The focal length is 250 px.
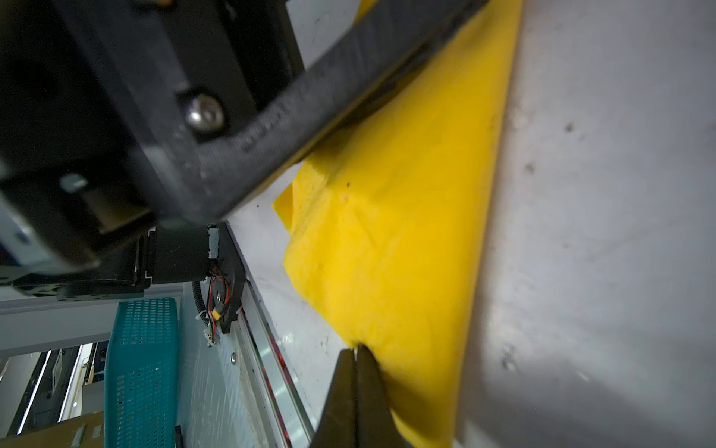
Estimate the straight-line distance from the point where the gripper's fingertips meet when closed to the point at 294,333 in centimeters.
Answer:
6.4

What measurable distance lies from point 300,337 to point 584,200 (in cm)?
13.6

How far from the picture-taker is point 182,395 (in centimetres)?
48.1

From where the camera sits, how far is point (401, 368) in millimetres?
76

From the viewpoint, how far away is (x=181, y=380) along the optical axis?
19.61 inches

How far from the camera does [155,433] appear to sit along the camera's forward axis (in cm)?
50.2

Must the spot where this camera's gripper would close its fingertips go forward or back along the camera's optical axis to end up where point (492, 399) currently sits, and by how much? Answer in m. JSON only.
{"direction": "back", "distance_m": 0.031}

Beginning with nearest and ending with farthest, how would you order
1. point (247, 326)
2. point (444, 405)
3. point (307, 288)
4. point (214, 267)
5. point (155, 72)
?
point (155, 72) → point (444, 405) → point (307, 288) → point (247, 326) → point (214, 267)

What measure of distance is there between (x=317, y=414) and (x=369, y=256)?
0.09 m

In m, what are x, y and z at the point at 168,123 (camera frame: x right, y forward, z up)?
(-0.036, 0.048, 0.017)

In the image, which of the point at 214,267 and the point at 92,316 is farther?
the point at 92,316

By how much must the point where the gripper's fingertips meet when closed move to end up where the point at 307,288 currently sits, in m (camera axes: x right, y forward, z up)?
(-0.020, 0.017, 0.021)

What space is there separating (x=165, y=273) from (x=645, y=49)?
1.086ft

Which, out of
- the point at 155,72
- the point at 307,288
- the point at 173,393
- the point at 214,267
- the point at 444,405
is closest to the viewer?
the point at 155,72

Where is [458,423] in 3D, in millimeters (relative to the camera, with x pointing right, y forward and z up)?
(29, 70, -54)

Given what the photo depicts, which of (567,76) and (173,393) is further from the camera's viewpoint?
(173,393)

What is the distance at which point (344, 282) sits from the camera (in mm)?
93

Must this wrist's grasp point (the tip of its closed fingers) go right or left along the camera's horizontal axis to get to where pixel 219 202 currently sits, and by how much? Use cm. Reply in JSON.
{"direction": "left", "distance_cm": 2.8}

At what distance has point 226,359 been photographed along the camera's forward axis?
0.842 feet

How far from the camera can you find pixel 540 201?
5.7 cm

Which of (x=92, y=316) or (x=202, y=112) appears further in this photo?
(x=92, y=316)

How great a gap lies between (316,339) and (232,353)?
0.481 ft

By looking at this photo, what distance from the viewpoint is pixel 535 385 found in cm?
5.7

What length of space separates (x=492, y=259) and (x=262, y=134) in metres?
0.06

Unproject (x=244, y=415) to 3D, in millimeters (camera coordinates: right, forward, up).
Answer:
(-89, 203, -150)

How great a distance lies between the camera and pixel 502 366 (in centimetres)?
6.2
